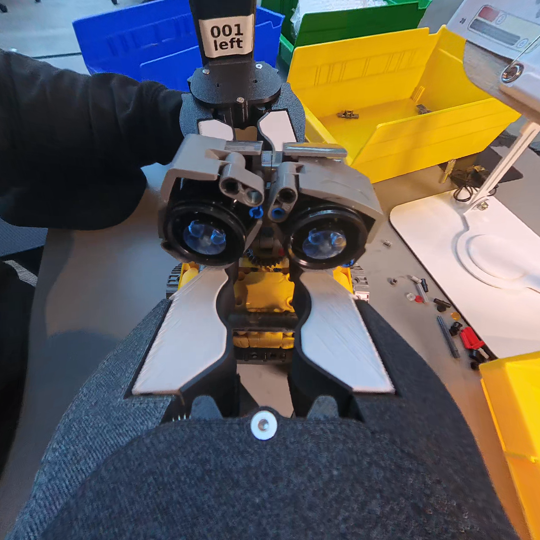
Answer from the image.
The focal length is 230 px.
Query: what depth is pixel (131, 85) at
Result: 25.8 cm or so.
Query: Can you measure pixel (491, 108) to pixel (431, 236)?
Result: I'd say 17.2 cm.
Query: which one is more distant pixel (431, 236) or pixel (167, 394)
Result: Pixel (431, 236) is the farther one.
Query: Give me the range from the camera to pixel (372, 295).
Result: Roughly 26.9 cm from the viewpoint.
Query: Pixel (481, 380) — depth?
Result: I'd estimate 22.4 cm.
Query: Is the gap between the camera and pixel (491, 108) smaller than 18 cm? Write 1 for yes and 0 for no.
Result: 0
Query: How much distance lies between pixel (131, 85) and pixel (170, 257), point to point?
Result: About 19.1 cm.
